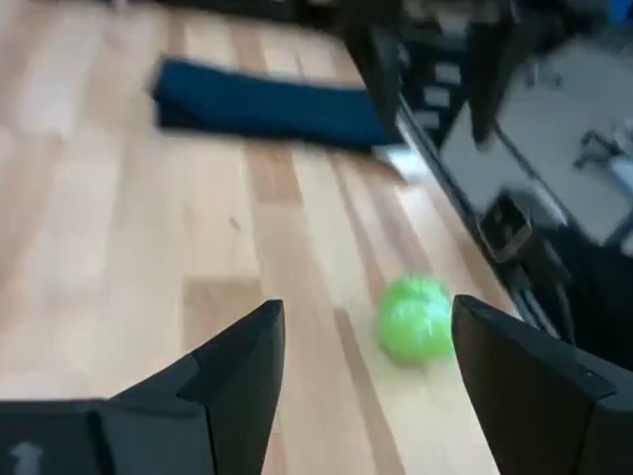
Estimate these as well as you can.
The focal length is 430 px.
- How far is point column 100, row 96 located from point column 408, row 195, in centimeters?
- 28.8 cm
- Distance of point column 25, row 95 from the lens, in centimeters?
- 35.7 cm
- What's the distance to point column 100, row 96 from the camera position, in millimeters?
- 382 mm
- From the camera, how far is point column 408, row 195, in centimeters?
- 38.8 cm
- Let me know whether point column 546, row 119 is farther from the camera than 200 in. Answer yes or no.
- no
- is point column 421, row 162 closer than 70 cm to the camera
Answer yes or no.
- yes
